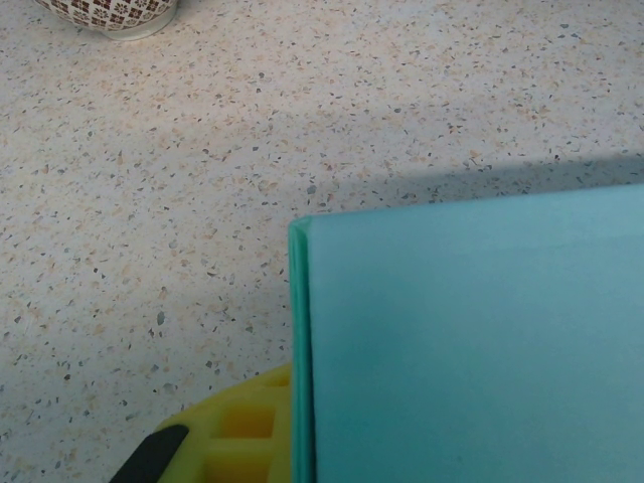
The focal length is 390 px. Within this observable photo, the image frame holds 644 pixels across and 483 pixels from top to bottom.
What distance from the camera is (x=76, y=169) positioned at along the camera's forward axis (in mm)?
202

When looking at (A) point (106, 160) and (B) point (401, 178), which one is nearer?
(B) point (401, 178)

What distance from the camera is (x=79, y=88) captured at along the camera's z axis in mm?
230

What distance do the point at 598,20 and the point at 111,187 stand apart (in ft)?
0.901

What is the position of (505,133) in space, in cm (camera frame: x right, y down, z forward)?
(8.8, -5.1, 18.6)

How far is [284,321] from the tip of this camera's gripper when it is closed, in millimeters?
64

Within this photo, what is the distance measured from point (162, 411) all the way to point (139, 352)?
0.025 m

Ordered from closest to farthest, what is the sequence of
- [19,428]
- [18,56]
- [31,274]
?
[19,428] → [31,274] → [18,56]

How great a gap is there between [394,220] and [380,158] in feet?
0.432

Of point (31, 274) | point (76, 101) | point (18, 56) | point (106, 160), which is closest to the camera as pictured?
point (31, 274)

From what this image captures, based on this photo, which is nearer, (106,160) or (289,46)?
(106,160)

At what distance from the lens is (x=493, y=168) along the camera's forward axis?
17.7cm

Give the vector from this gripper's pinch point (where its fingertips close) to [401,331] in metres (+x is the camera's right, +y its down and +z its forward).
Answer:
(0.010, -0.021, -0.036)

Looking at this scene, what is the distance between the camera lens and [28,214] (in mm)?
191

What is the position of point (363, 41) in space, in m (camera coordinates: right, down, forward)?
(0.024, -0.114, 0.224)

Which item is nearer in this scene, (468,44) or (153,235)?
(153,235)

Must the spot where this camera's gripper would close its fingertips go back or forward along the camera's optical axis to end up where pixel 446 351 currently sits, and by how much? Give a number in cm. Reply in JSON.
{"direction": "back", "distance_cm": 3.6}

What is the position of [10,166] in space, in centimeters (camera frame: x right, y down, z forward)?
(-16.6, -4.0, 20.7)

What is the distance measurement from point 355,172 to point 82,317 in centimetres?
13.5

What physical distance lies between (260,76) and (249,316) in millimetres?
137

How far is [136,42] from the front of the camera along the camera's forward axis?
244 mm

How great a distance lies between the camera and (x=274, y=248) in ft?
0.557

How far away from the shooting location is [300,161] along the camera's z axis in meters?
0.190

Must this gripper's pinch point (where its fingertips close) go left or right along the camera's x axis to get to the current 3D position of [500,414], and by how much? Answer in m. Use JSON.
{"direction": "right", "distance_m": 0.024}

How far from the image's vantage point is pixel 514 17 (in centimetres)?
22.1

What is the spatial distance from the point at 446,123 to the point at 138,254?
15.8cm

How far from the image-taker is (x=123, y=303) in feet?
0.541
